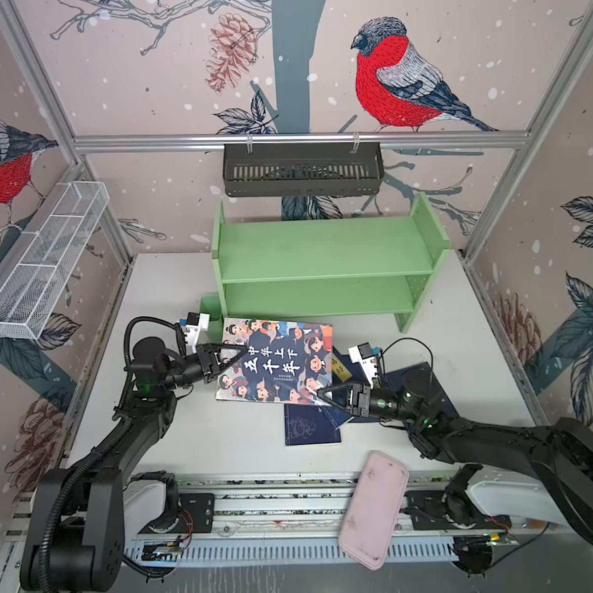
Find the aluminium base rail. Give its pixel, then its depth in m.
(260, 518), 0.746 m
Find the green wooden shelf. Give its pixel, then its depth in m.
(331, 267), 0.817 m
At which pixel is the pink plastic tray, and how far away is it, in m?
(373, 516), 0.717 m
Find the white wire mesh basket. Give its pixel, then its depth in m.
(24, 302), 0.715 m
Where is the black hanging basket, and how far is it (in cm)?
(250, 170), 95.0 cm
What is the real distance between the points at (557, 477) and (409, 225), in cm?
62.7
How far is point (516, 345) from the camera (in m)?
1.03
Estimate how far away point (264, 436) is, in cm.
85.0
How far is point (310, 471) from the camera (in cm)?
80.7
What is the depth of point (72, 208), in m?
0.91
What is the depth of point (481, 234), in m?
1.19
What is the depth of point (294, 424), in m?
0.86
